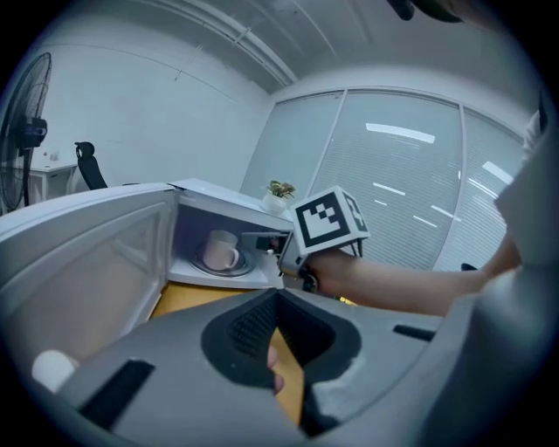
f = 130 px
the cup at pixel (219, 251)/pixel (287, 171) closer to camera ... cup at pixel (219, 251)
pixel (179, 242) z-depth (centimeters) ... 37.8
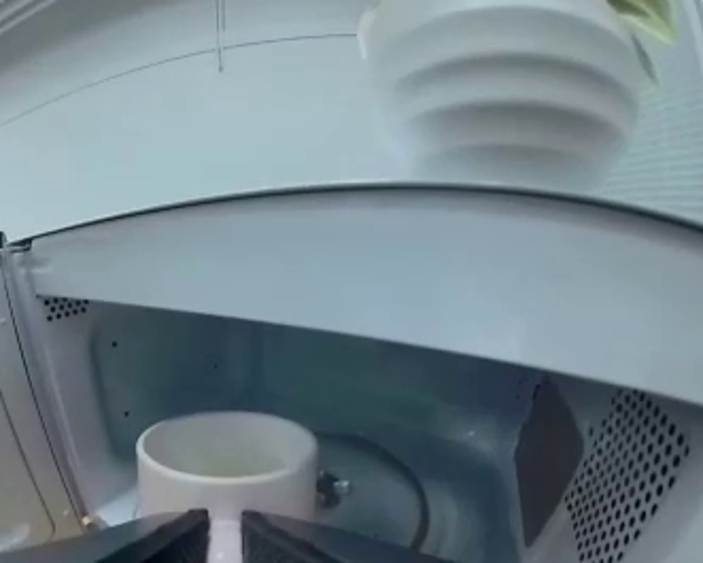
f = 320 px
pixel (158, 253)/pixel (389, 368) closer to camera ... pixel (158, 253)
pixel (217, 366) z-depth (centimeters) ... 31.5
